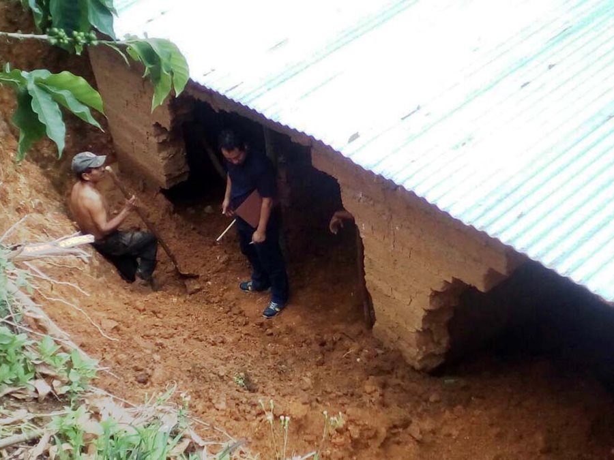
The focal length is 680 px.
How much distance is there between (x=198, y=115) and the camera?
7.99m

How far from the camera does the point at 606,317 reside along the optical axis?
6.11m

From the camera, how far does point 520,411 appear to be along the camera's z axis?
5.19 m

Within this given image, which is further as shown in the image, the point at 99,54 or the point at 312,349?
the point at 99,54

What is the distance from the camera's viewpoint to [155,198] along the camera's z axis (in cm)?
775

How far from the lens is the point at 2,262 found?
3793 mm

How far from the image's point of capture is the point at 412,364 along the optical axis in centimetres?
545

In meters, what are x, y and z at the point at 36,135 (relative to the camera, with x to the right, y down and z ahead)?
(-1.10, -0.38, 2.77)

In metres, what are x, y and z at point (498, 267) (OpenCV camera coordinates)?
(1.18, 0.23, 4.20)

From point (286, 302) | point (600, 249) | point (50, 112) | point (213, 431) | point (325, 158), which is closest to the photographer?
point (50, 112)

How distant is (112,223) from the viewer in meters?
6.30

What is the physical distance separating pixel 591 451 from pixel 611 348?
52.5 inches

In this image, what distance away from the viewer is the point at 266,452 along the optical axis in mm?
4441

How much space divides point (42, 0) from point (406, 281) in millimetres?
3070

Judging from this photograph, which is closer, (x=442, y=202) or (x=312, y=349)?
(x=442, y=202)

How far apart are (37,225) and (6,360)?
2.68 m

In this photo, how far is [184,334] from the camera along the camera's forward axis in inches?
217

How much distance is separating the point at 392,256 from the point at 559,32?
213 centimetres

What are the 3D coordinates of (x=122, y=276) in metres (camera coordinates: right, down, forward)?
(-1.82, 0.46, 6.70)

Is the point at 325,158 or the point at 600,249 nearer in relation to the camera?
the point at 600,249

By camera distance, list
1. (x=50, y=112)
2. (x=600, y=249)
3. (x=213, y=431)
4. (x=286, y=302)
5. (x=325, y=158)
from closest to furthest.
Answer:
1. (x=50, y=112)
2. (x=600, y=249)
3. (x=213, y=431)
4. (x=325, y=158)
5. (x=286, y=302)

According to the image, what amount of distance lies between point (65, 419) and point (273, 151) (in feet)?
13.2

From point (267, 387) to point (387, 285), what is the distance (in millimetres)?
1192
